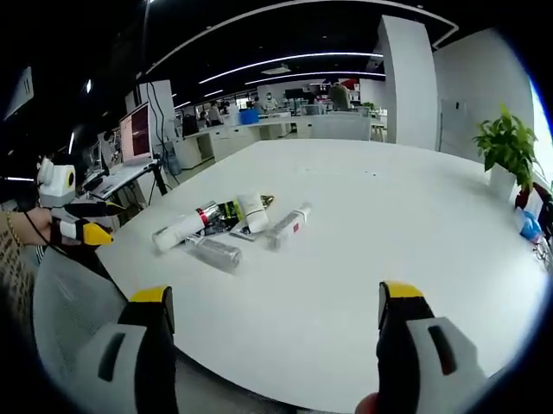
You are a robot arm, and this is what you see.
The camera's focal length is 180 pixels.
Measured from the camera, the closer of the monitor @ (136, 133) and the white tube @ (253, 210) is the white tube.
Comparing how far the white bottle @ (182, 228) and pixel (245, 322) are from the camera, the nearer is pixel (245, 322).
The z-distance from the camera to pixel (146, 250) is 33 centimetres.
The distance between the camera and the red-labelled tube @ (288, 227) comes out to 31 centimetres.
